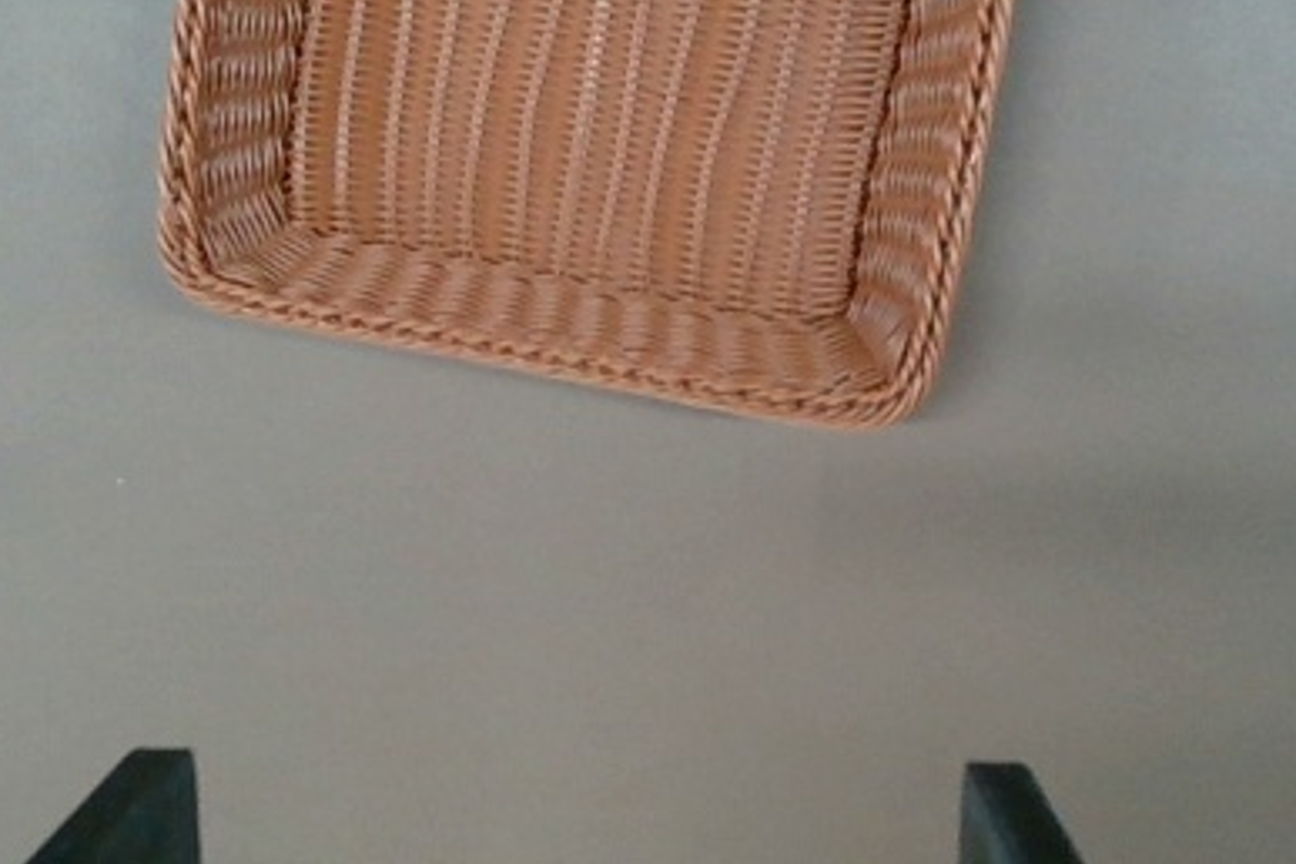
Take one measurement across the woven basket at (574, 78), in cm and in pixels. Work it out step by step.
True size ≈ 34.2 cm
Edges: (181, 6), (981, 154)
Apparent size = √((981 - 181)² + (154 - 6)²) = 814 px
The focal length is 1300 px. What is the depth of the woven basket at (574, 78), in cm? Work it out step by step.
Distance from the camera = focal length · true size / apparent size = 1300 · 34.2 / 814 = 54.6 cm
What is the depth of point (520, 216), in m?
0.613
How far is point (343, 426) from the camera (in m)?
0.638
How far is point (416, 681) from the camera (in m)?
0.657
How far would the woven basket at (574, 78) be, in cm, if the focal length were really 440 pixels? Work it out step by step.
Distance from the camera = focal length · true size / apparent size = 440 · 34.2 / 814 = 18.5 cm
